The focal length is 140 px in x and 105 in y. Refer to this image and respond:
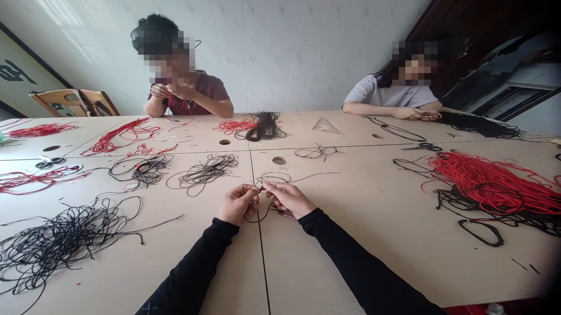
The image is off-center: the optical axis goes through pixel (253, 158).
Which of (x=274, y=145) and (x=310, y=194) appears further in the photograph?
(x=274, y=145)

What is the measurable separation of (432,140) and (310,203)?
0.80 metres

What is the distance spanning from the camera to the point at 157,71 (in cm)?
90.1

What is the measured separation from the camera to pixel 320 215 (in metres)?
0.25

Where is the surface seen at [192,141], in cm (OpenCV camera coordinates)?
(-27.4, -10.0, 61.8)

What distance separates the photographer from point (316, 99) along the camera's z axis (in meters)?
1.78

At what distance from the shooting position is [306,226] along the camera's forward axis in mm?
262

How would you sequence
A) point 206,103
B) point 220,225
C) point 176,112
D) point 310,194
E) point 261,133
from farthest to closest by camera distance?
point 176,112, point 206,103, point 261,133, point 310,194, point 220,225

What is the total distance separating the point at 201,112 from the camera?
0.82 m

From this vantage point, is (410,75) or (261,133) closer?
(261,133)

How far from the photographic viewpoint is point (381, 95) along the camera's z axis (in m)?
0.90

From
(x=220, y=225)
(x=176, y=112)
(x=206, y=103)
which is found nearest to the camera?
(x=220, y=225)

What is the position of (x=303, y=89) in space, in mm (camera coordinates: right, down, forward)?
(600, -1114, 1681)

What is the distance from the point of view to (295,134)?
0.65 metres

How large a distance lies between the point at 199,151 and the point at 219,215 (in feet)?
1.18

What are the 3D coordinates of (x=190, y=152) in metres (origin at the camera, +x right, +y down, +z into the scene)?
(-0.250, -0.029, 0.543)

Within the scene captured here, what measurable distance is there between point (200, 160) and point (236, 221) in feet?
1.04

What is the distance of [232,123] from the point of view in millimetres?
758

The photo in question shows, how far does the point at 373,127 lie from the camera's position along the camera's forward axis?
713 millimetres

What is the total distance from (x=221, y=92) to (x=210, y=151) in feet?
1.74

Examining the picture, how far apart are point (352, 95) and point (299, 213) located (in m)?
1.06

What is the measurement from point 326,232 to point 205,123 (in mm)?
769
